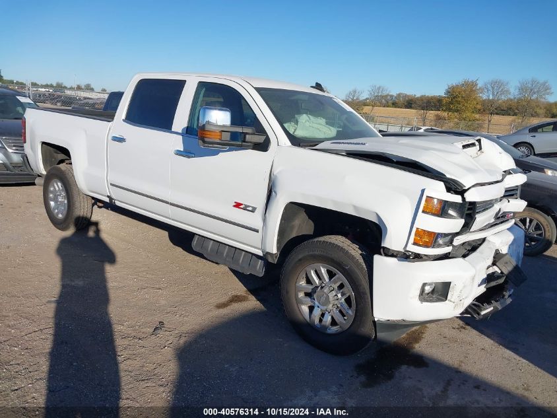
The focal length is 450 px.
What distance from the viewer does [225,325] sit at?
3.82 m

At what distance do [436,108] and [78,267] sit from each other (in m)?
55.7

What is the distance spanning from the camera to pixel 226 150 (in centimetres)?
392

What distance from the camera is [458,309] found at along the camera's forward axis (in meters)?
3.12

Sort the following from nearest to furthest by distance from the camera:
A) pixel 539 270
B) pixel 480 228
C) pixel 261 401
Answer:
1. pixel 261 401
2. pixel 480 228
3. pixel 539 270

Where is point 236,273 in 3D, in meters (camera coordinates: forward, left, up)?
(5.03, 0.46, -0.71)

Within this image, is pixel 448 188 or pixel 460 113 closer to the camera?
pixel 448 188

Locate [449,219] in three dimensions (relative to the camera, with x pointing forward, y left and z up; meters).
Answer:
(2.96, -1.11, -0.07)

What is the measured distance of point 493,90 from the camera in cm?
4589

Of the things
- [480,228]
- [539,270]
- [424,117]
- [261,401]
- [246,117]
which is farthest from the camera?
[424,117]

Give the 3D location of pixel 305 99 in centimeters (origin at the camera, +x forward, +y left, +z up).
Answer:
(453, -27, 109)

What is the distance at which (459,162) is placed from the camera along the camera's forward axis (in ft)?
10.8

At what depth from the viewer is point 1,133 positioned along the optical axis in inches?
302

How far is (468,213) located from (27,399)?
3.08 m

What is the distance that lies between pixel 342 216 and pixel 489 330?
1.81 m

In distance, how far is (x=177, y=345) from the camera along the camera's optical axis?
136 inches

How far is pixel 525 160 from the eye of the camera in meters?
6.81

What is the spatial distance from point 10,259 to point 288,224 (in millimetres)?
3174

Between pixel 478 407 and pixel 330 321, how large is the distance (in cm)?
113

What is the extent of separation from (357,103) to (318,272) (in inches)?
1801

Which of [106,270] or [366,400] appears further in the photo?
[106,270]

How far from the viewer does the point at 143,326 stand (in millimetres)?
3696
